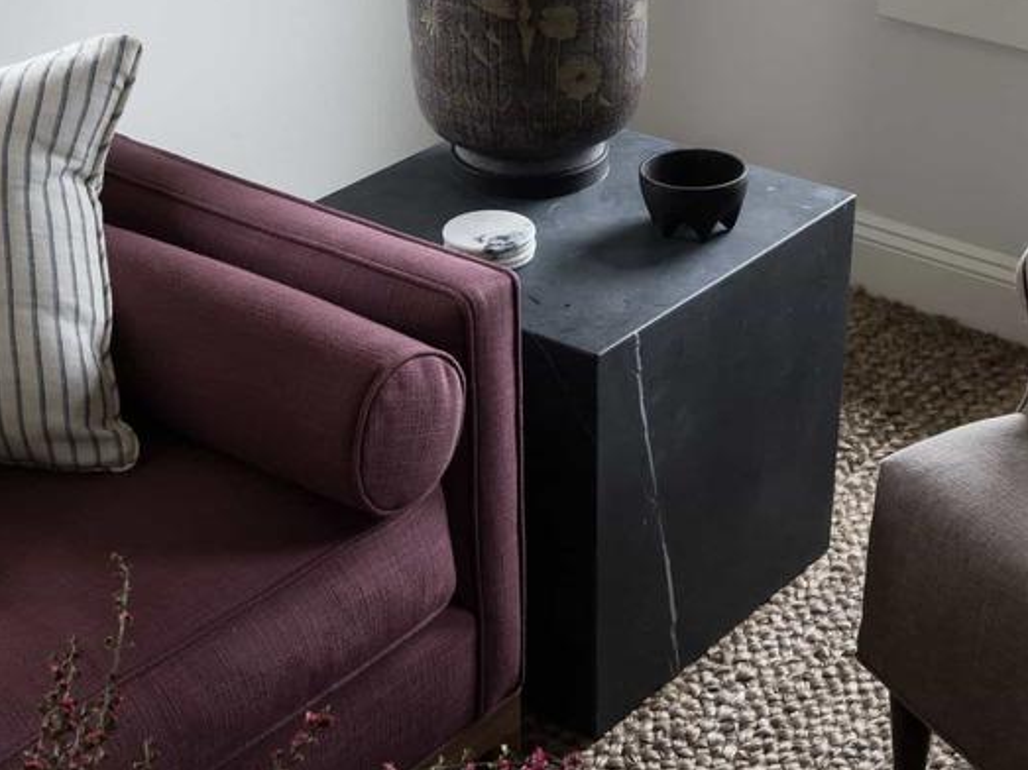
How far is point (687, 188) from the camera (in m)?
1.994
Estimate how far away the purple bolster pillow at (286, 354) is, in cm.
162.4
